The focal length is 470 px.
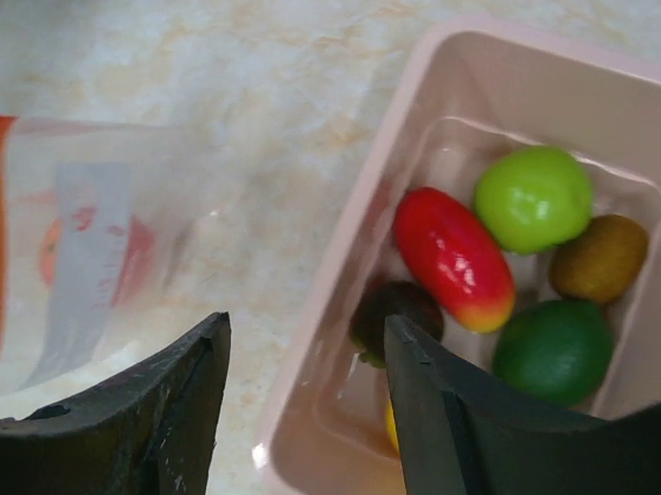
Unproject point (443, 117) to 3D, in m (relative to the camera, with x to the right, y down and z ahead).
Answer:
(0.087, -0.100, 0.361)

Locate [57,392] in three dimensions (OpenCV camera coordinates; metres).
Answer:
(-0.250, 0.133, 0.414)

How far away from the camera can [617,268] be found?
1.056 feet

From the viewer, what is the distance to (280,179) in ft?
1.36

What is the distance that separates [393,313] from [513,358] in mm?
89

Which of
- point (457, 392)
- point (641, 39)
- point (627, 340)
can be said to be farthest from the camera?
point (641, 39)

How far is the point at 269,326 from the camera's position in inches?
15.74

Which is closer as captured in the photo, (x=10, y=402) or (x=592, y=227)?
(x=592, y=227)

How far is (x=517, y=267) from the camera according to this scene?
14.92 inches

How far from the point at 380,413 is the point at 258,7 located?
38.5 centimetres

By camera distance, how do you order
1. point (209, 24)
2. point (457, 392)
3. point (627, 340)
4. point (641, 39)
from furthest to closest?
1. point (209, 24)
2. point (641, 39)
3. point (627, 340)
4. point (457, 392)

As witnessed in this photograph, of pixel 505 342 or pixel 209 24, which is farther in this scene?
pixel 209 24

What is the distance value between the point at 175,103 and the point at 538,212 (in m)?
0.33

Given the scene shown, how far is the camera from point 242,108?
0.43 meters

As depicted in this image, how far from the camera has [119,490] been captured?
0.208 ft

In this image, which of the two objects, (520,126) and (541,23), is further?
(541,23)

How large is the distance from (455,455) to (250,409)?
0.34m

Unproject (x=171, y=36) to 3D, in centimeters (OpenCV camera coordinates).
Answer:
(-15.5, -20.6, 44.8)

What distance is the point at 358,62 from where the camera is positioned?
0.42 metres

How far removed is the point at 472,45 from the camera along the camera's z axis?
0.891ft

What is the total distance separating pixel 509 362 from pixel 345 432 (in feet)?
0.44

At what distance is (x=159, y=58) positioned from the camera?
1.463 ft

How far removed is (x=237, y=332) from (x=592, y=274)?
28.1 cm
